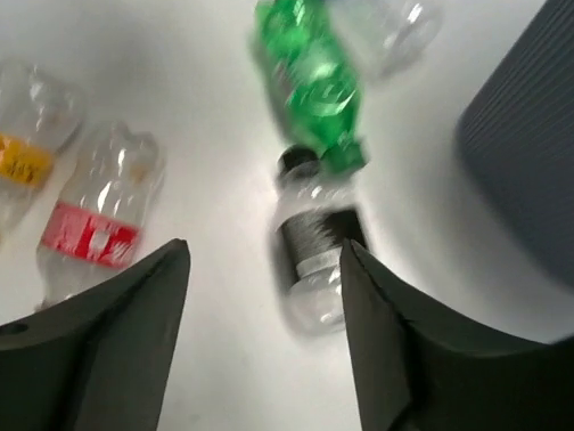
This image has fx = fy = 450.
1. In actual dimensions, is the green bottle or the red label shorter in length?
The red label
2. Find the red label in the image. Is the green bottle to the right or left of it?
Right
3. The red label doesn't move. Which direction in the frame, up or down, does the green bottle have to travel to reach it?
Down
